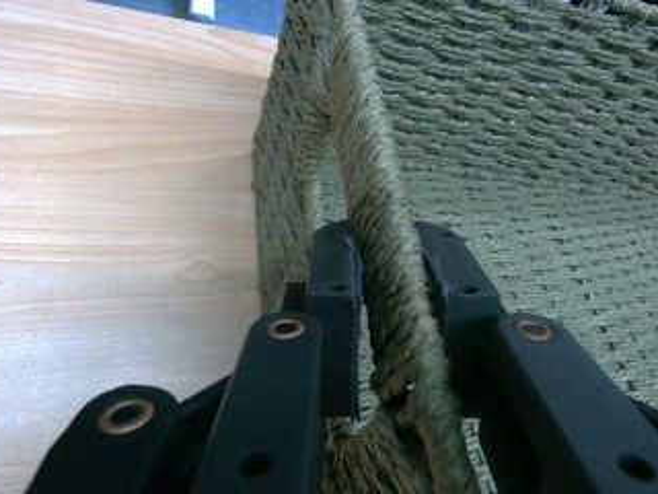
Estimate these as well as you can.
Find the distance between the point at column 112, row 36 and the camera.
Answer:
Roughly 10.4 in
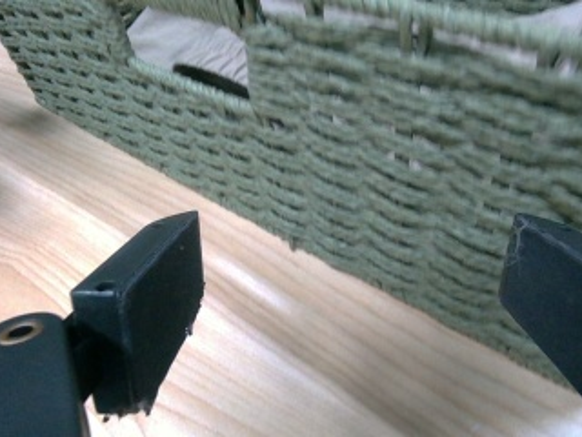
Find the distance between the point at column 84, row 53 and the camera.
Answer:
Roughly 8.2 in
